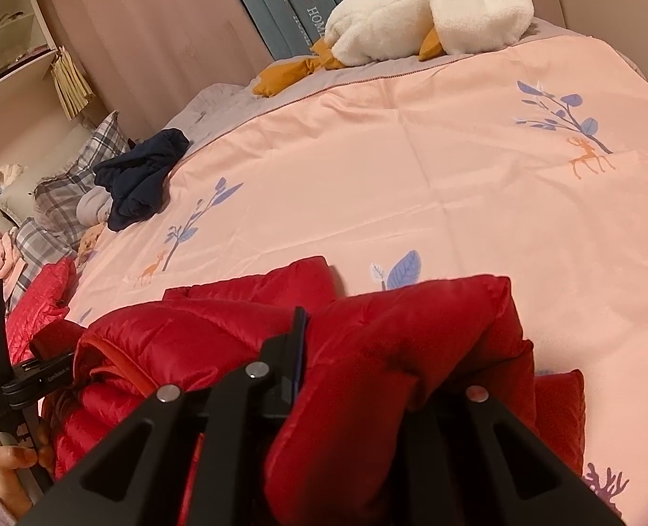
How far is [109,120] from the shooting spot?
0.942 m

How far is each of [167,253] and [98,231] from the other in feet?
1.787

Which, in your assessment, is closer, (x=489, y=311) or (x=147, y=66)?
(x=489, y=311)

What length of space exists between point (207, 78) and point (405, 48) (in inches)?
40.55

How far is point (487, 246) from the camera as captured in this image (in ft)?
0.633

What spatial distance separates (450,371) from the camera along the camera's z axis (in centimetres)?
7.4

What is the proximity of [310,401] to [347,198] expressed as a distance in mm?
268

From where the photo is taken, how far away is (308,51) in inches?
37.74

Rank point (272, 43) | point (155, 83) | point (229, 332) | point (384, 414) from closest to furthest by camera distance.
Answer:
point (384, 414) < point (229, 332) < point (272, 43) < point (155, 83)

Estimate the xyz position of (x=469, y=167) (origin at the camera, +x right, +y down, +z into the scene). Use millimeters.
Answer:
(148, -95, 254)

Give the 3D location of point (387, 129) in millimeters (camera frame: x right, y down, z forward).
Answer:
(92, -190, 377)

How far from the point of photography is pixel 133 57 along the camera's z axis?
3.008ft

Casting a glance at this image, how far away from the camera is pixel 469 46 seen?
13.79 inches

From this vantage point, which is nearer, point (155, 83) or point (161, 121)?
point (155, 83)

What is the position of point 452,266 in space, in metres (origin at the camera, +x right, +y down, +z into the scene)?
(0.095, 0.004, 0.198)

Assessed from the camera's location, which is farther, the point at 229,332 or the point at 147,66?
the point at 147,66

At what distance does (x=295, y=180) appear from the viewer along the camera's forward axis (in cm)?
39.0

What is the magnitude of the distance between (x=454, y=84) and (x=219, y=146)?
457 millimetres

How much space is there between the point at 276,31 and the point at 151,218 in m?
0.902

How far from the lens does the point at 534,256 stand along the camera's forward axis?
6.50 inches

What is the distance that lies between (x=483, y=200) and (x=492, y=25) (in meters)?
0.397

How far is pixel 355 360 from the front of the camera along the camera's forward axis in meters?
0.071

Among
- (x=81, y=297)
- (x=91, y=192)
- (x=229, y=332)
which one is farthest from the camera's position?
(x=91, y=192)
